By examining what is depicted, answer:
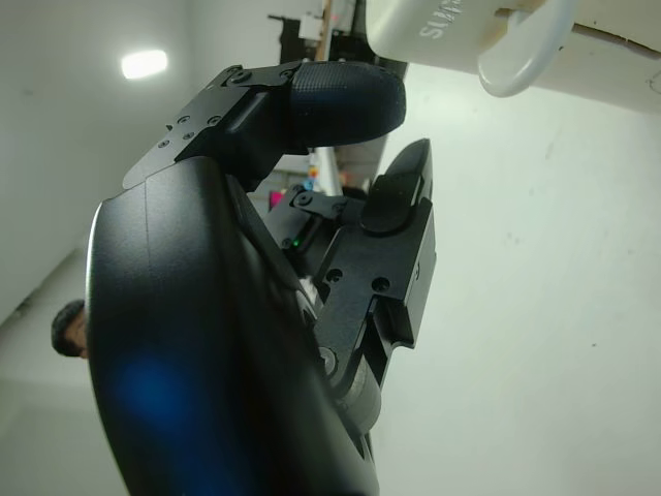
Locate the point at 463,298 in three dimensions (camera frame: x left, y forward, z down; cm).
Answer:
(-14.8, 32.2, 6.1)

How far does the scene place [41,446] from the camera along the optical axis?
156.1 cm

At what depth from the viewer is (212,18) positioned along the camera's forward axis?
10.616 ft

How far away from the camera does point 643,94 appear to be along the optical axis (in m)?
0.117

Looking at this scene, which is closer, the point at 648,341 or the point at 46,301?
the point at 648,341

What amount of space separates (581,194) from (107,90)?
326.4 cm

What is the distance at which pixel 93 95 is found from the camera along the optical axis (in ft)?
7.914

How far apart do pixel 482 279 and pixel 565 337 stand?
0.308 feet

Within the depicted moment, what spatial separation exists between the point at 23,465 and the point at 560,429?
2.374m

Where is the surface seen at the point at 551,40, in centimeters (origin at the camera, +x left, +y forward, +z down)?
(-5.9, 7.8, -5.1)

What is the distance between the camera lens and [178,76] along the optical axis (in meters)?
3.193

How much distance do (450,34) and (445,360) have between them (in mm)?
331

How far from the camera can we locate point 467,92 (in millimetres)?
344

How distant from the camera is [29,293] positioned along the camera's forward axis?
214.2 cm

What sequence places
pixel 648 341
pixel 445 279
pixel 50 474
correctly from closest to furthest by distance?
1. pixel 648 341
2. pixel 445 279
3. pixel 50 474

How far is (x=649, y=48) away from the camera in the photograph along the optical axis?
9.2cm

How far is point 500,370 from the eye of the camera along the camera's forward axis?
0.849 ft

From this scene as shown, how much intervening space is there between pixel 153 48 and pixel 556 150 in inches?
142.12

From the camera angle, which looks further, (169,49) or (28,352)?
(169,49)

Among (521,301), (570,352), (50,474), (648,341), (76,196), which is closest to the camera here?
(648,341)

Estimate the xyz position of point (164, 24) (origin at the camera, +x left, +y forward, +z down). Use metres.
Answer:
(1.524, 2.934, -2.081)

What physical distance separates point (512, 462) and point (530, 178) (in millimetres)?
224

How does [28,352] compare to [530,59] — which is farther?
[28,352]
